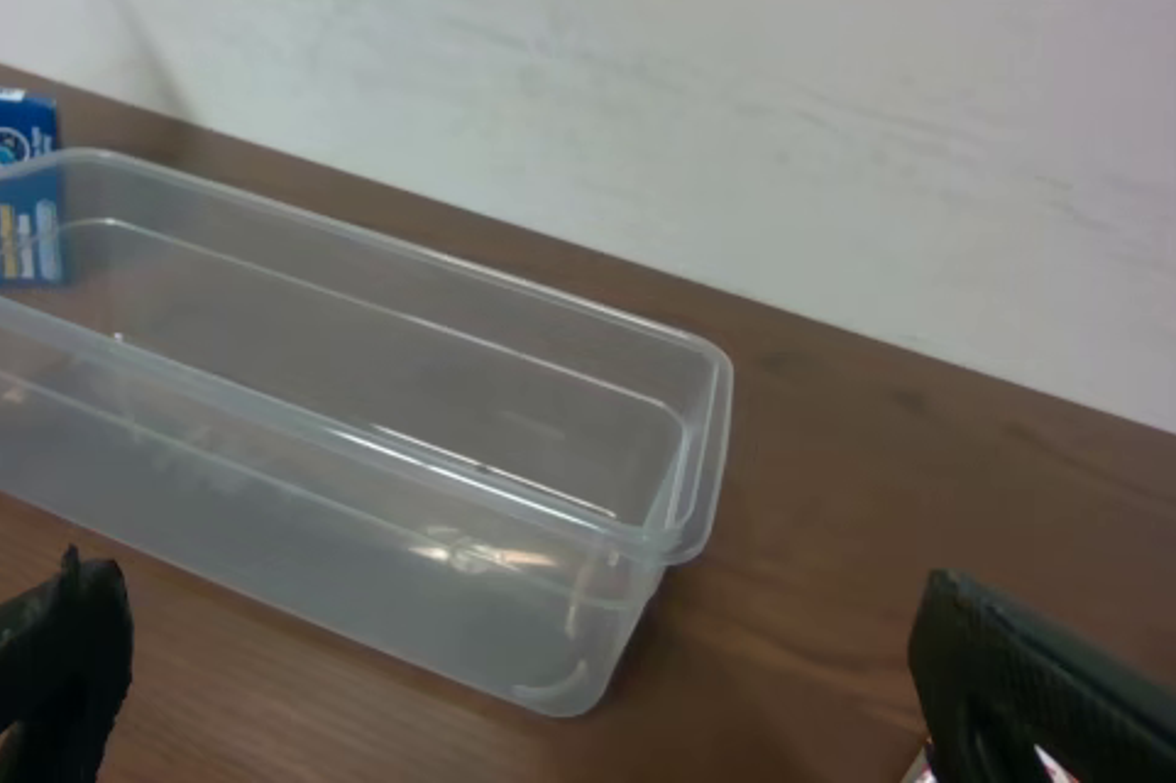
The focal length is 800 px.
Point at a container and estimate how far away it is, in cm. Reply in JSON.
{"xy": [196, 382], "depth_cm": 24.4}
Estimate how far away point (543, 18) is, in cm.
56.9
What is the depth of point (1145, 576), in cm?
40.8
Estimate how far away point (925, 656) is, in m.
0.09
